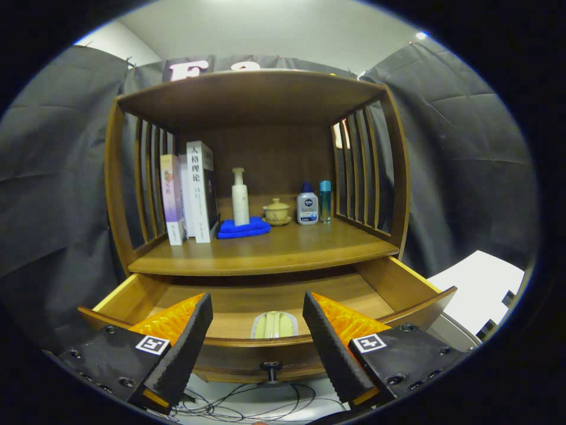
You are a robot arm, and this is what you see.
<question>What's the distance to the white bottle at x=308, y=206 from the camera position?</question>
<answer>563 millimeters</answer>
<question>What's the distance to the tan lidded cup at x=277, y=211 from the camera position?</question>
<answer>548 millimeters</answer>
<question>What's the distance to the cream pump bottle at x=240, y=198 from the camera position?</question>
<answer>521 millimeters</answer>
<question>What's the distance to the drawer at x=267, y=295 from the camera position?</question>
<answer>381 millimeters</answer>
